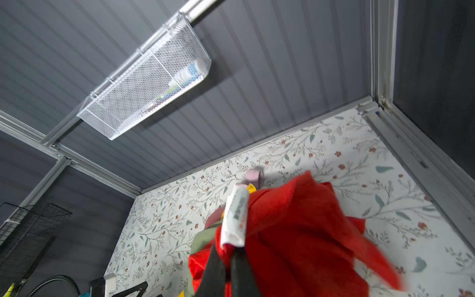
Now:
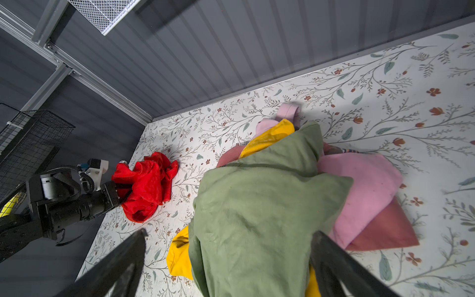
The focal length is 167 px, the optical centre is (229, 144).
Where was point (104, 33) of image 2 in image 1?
[111, 139]
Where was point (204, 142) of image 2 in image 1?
[192, 207]
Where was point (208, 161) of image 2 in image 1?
[196, 225]
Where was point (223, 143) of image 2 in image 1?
[208, 206]
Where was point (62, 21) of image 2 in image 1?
[70, 127]
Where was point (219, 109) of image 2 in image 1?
[202, 176]
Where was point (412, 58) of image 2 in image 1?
[323, 132]
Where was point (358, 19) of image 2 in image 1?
[287, 109]
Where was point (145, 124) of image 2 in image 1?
[135, 197]
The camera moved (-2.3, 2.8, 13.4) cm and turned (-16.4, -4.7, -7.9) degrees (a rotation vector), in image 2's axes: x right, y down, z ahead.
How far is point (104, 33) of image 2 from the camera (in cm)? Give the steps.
Same point in image 1: (111, 139)
Lens distortion: small, but non-square pixels can throw off triangulation
Depth ≈ 38.4 cm
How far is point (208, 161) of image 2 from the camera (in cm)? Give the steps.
Same point in image 1: (196, 225)
Lens distortion: small, but non-square pixels can throw off triangulation
Depth ≈ 52.5 cm
